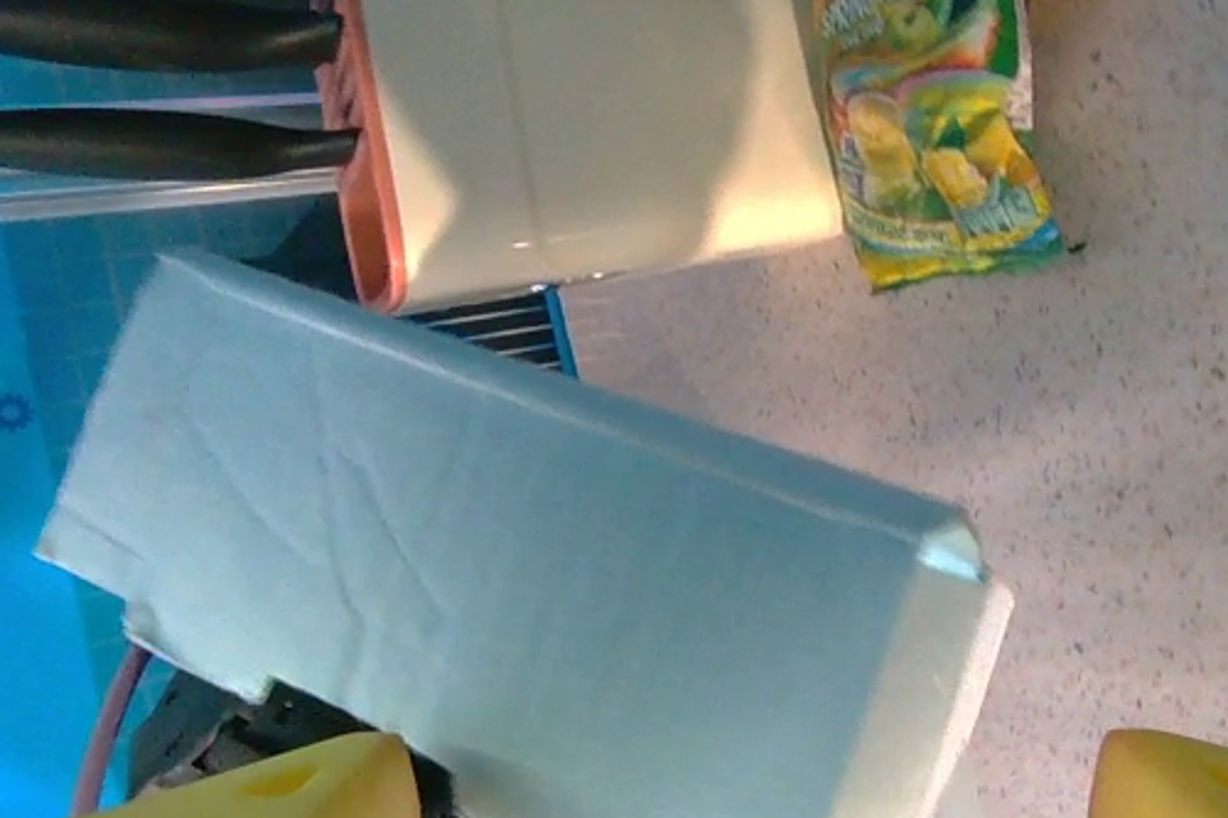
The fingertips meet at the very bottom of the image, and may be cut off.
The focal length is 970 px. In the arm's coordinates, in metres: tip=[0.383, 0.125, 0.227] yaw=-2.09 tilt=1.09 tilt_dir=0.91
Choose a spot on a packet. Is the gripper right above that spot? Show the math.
Packet: at (917, 1)
Where the gripper would land: (752, 779)
Error right in the image ~ -0.198 m, after correcting for the viewing angle (in raw pixels, the point is right of the landing spot)
Error up in the image ~ 0.089 m
Image right, in the arm's axes = (cos(yaw), sin(yaw)) = (cos(-2.09), sin(-2.09)) = (-0.496, -0.868)
Image up, in the arm's axes = (-sin(yaw), cos(yaw)) = (0.868, -0.496)
Move = error right * image right + error up * image up = -0.198 * (-0.496, -0.868) + 0.089 * (0.868, -0.496) = (0.175, 0.128) m
Goal = tip + move = (0.383, 0.125) + (0.175, 0.128) = (0.558, 0.253) m
Length of the move = sqrt(0.175**2 + 0.128**2) = 0.217 m
Lined up (within 0.02 m)? 0.217 >= 0.02, so no
